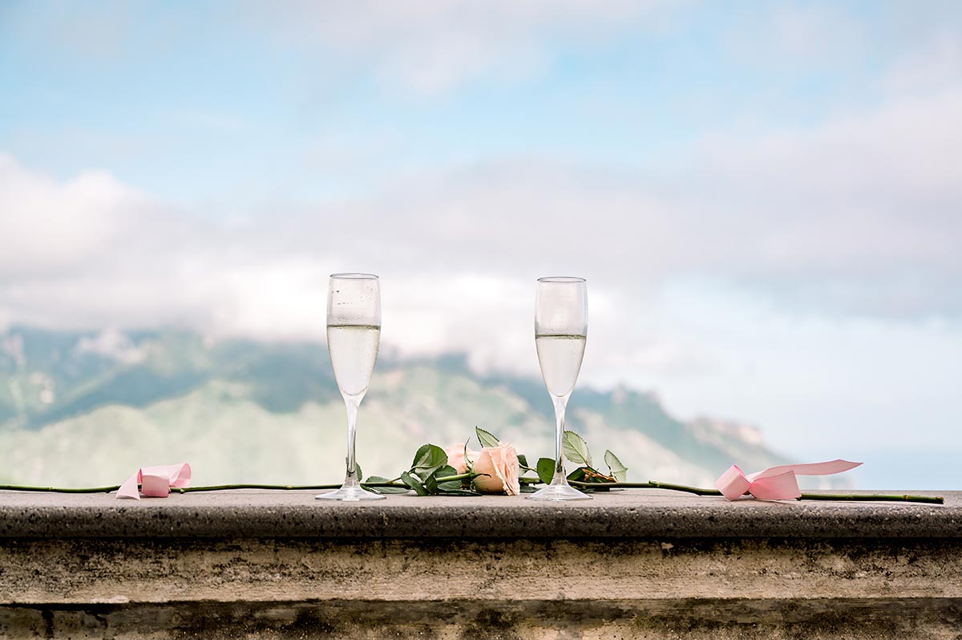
At its longest, the champagne flute stem seen at (559, 439) measures roughly 0.09 m.
The true length of the sparkling wine seen at (353, 355), not its pixel size, is 0.07 m.
Measured end to end, the champagne flute seen at (352, 358) is approximately 0.22 m.
To fit around the sparkling wine seen at (353, 355), the fingers should spread 0.04 m.
Between the champagne flute stem seen at (559, 439) and the pink ribbon seen at (776, 480), the distance is 0.23 m.
The camera's distance to the champagne flute stem seen at (559, 439) comes out to 1.49 m.
Measured point to point, the champagne flute seen at (352, 358) and the champagne flute base seen at (349, 495) are 0.14 m apart.
